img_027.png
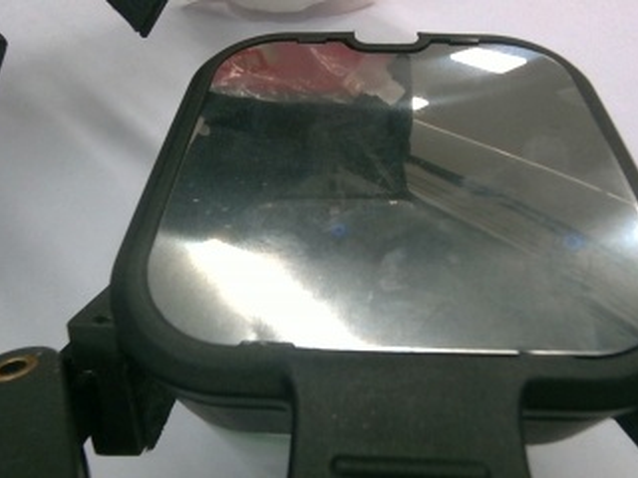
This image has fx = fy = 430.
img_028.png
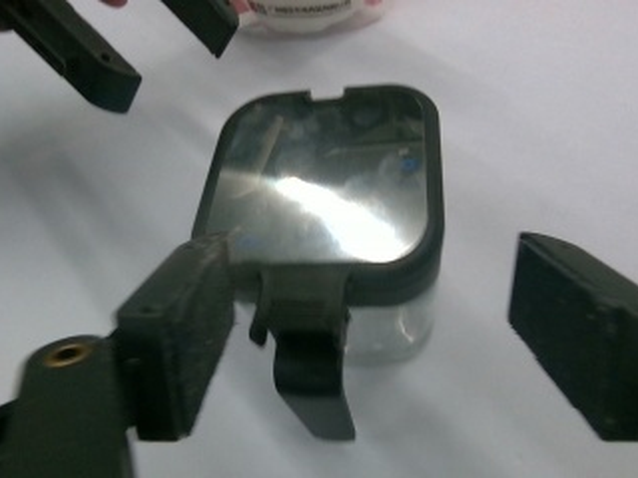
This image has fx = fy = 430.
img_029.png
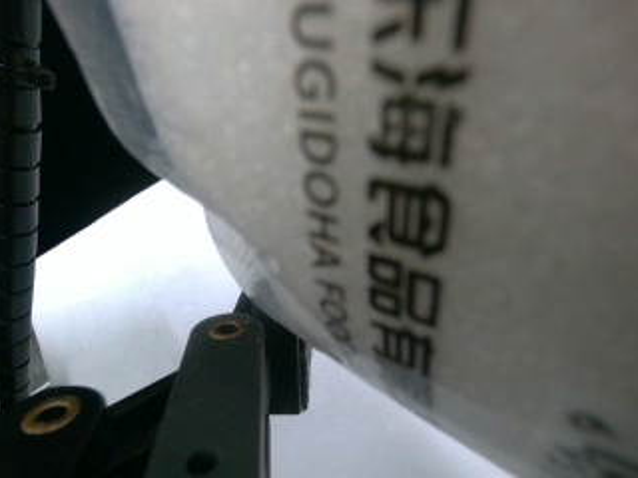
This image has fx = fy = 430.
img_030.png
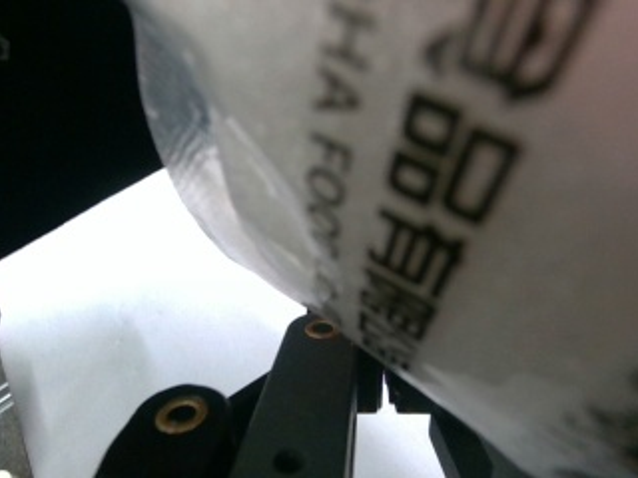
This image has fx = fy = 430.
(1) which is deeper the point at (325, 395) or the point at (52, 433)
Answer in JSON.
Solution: {"value": "point at (52, 433)"}
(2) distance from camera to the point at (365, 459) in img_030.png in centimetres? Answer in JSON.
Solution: {"value_cm": 18.2}
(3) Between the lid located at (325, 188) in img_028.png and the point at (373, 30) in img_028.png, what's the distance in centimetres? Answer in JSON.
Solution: {"value_cm": 22.2}
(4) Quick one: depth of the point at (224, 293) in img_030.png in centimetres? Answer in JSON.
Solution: {"value_cm": 26.4}
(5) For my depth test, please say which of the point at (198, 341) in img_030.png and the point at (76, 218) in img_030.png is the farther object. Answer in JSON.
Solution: {"value": "point at (76, 218) in img_030.png"}
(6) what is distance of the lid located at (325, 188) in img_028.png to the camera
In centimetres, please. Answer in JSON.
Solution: {"value_cm": 13.3}
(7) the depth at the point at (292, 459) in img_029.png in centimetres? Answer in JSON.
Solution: {"value_cm": 18.4}
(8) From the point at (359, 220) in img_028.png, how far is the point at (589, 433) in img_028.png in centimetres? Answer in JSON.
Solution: {"value_cm": 12.2}
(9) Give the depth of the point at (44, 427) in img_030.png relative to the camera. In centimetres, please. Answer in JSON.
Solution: {"value_cm": 22.9}
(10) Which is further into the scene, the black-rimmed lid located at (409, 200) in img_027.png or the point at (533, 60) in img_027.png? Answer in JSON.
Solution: {"value": "point at (533, 60) in img_027.png"}
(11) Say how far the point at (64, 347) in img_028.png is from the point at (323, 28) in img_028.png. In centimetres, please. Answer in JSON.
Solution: {"value_cm": 30.9}
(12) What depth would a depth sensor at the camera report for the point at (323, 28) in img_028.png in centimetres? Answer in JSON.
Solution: {"value_cm": 31.9}
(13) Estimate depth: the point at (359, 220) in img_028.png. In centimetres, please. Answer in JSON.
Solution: {"value_cm": 12.4}
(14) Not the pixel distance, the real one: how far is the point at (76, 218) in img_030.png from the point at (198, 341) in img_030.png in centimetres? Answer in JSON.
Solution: {"value_cm": 17.9}
